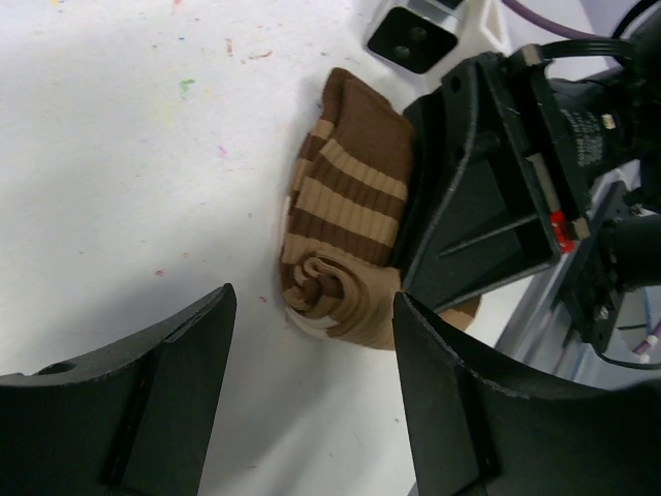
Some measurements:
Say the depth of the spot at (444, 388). roughly 85 millimetres
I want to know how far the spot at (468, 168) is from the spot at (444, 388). roughly 126 millimetres
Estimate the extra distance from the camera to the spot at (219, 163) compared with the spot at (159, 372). roughly 85 millimetres
